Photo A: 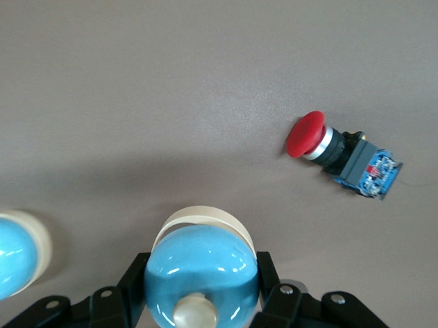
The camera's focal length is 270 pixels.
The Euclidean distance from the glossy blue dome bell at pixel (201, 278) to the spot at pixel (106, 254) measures 5.0 inches.
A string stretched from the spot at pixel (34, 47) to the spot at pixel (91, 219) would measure 5.3 inches.
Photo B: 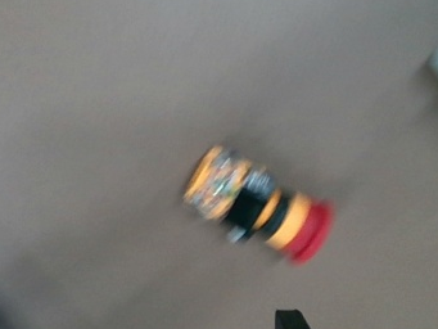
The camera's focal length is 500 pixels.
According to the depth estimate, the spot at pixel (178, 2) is 10.8 inches from the camera.
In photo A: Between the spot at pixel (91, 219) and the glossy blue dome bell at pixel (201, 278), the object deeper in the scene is the spot at pixel (91, 219).
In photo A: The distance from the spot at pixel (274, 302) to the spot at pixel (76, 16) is 8.9 inches.
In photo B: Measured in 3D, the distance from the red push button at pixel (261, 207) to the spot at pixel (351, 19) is 4.7 inches.
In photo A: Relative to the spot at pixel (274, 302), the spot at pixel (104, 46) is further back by 3.7 inches.
